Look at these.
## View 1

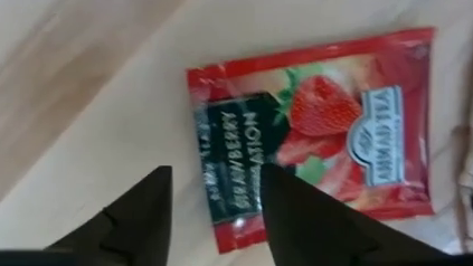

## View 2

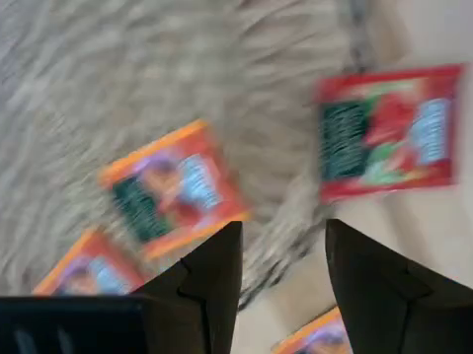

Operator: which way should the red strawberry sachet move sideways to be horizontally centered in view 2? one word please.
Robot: left
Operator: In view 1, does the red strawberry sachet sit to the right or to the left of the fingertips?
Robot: right
